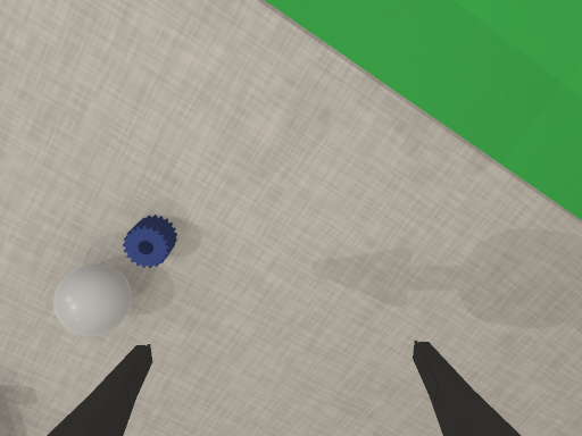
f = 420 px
[request] Under 460 mm from the camera, the ball at 92,300?
[reply] yes
[request] Let me know the depth of the spot at pixel 360,150. Report lengths in mm. Just the number.
[reply] 231
[request] Is distance camera to the gear at 151,233 smaller than 330 mm?
[reply] yes
[request] I'd like to know which is nearer the camera: the spot at pixel 366,424 or the spot at pixel 252,99.
[reply] spot at pixel 252,99
[request] The spot at pixel 232,161 from the ball at 92,300, distance? Report lengths in mm. Just the number.
[reply] 103
[request] camera to the spot at pixel 365,374 longer than camera to the spot at pixel 232,161?
[reply] yes
[request] What is the distance between the camera and the spot at pixel 192,309? Report lengths in mm. Just the number.
[reply] 262
[request] From the camera's point of view, is the spot at pixel 293,263 more than 500 mm away?
[reply] no
